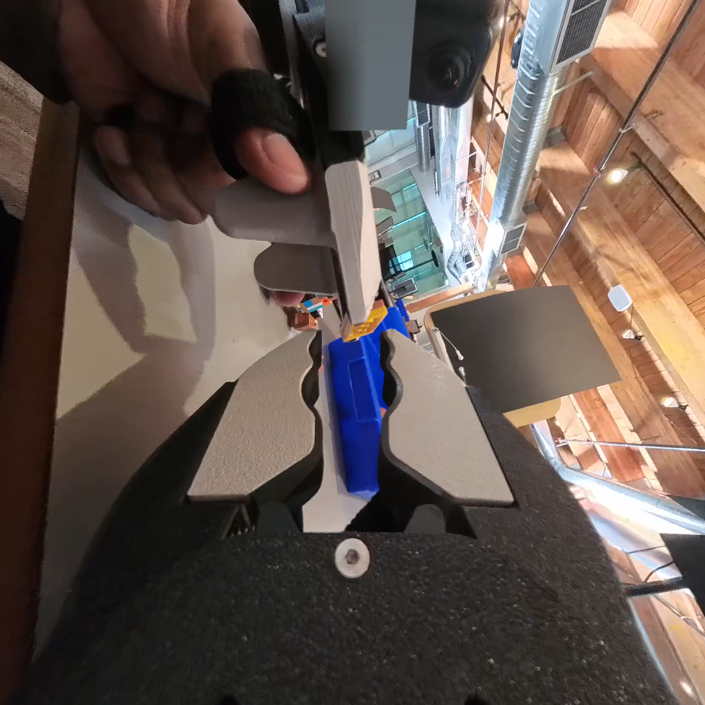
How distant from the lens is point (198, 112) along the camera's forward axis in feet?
0.433

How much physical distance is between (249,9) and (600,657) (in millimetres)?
230

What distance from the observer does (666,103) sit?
7.212 feet

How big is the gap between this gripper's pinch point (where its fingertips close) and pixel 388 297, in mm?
518

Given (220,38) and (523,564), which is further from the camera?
(220,38)

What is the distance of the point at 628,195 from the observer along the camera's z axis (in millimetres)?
3094

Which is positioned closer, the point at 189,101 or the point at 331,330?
the point at 189,101

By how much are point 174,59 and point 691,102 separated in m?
3.662

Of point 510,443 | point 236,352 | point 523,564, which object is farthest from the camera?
point 236,352

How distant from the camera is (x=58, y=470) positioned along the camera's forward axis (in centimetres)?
8.9

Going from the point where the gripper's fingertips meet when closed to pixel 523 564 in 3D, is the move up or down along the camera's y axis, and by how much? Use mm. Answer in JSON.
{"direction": "down", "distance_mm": 47}

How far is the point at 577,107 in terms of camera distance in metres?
3.315

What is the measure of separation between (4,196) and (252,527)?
1.208 meters

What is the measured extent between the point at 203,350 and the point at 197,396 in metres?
0.028

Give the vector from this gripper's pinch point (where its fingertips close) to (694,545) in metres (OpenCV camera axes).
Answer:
(0.674, 0.389, 0.438)

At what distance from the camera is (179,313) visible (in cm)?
15.8

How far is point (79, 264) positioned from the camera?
0.117m

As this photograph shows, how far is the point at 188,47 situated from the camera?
11.0cm

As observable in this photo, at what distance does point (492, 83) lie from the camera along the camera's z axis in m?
4.294

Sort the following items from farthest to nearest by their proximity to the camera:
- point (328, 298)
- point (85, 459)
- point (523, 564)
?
point (328, 298)
point (85, 459)
point (523, 564)

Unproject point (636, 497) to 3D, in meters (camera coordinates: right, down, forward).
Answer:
(3.313, 1.692, 3.446)

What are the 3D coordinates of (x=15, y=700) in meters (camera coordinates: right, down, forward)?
(-0.044, 0.046, 0.039)

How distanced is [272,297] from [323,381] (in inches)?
4.20

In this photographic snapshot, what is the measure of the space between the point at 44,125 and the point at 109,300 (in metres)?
0.106

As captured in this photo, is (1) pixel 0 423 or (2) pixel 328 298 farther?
(2) pixel 328 298

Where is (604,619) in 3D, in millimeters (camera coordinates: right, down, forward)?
(40, 43, 47)

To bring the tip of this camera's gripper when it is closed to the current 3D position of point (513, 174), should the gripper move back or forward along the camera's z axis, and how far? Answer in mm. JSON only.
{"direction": "forward", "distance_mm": 3328}
